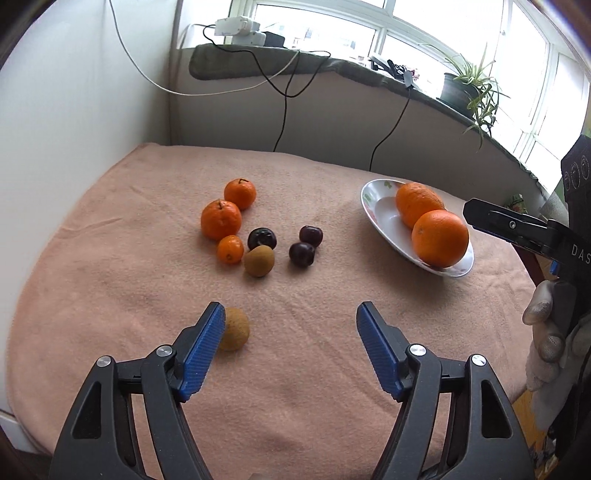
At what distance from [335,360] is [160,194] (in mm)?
267

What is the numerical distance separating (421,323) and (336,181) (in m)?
0.236

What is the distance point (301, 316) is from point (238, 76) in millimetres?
466

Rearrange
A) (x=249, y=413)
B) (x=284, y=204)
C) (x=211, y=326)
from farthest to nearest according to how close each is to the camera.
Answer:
(x=284, y=204) > (x=249, y=413) > (x=211, y=326)

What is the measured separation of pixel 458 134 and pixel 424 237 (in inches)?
19.75

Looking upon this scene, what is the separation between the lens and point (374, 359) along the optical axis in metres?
0.080

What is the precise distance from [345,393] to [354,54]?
4.619ft

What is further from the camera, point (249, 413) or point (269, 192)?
point (269, 192)

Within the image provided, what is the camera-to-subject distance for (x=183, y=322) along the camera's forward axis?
0.496ft

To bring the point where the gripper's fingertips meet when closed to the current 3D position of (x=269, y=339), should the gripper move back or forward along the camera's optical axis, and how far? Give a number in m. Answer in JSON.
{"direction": "forward", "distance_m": 0.027}

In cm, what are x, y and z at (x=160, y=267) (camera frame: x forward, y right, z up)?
(18.0, -11.7, -1.9)

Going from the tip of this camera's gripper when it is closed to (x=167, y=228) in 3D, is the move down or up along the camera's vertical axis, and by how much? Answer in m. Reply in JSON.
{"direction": "up", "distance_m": 0.052}

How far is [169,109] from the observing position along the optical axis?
406 millimetres

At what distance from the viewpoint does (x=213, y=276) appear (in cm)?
18.6

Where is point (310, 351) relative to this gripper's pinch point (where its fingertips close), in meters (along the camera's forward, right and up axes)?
(0.025, 0.015, -0.043)

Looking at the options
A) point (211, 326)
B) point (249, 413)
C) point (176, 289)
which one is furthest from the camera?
point (176, 289)

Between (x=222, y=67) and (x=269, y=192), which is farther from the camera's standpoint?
(x=222, y=67)

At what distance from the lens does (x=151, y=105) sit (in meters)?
0.326

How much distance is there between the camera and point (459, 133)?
44.3 centimetres

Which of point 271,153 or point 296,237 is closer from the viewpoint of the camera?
point 296,237

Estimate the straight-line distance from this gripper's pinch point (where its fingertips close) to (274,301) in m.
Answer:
0.052

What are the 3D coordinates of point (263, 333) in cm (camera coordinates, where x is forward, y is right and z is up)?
(16.0, -2.1, -6.6)

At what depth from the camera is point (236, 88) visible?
388 millimetres

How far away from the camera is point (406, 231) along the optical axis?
0.908 ft

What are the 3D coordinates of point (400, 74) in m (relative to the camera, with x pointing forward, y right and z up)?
(0.440, 0.302, 0.474)

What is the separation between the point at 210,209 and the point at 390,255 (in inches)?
7.87

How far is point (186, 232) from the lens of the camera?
21.3 cm
